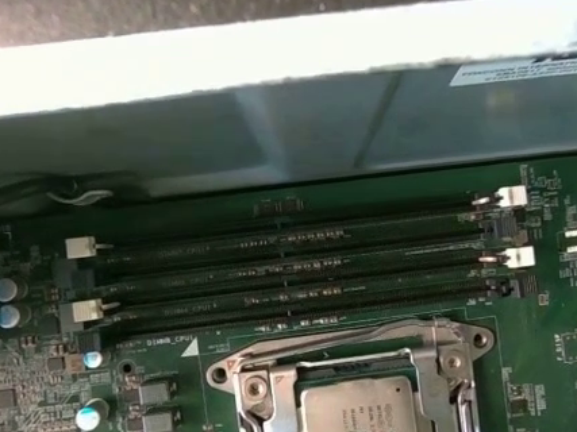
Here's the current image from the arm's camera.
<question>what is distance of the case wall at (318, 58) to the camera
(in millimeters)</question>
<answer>44 mm</answer>
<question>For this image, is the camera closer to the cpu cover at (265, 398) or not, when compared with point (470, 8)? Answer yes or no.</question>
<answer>no</answer>
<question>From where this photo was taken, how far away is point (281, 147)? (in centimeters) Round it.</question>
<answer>14 cm</answer>
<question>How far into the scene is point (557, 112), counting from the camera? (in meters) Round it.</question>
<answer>0.13 m</answer>
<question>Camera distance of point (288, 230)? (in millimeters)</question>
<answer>190 mm</answer>
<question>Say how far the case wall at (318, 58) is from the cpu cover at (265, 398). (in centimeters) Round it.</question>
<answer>16 cm</answer>
